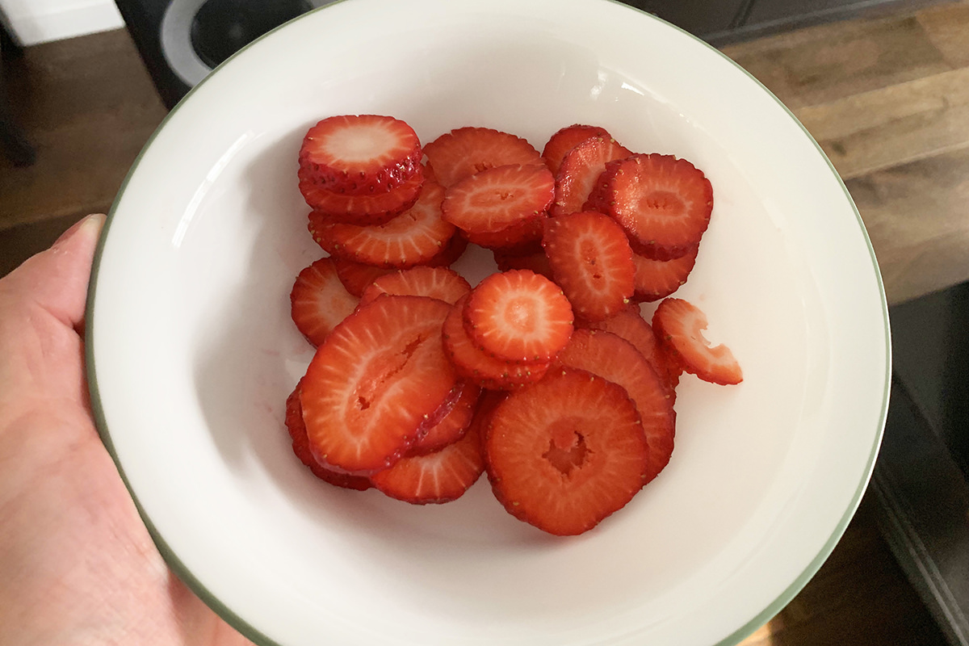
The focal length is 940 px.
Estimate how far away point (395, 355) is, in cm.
19.4
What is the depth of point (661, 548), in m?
0.184
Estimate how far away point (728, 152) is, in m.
0.211
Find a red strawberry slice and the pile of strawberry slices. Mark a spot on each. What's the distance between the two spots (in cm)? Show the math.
Red strawberry slice: at (376, 383), depth: about 19.1 cm
Pile of strawberry slices: at (507, 332), depth: about 18.8 cm
Difference across the image: about 2.9 cm
Depth difference = 19.1 - 18.8 = 0.3 cm
Straight-line distance = sqrt(difference across the image^2 + depth difference^2) = sqrt(2.9^2 + 0.3^2) = 2.9 cm
